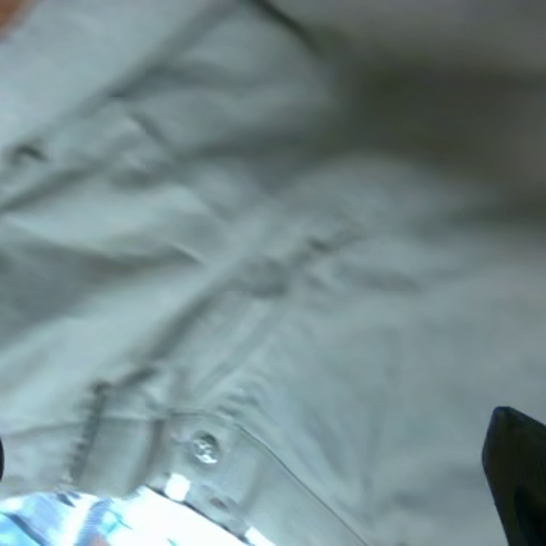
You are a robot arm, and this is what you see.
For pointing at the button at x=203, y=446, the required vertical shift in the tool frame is down.
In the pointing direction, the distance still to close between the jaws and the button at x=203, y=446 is 13 centimetres.
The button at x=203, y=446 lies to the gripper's left.
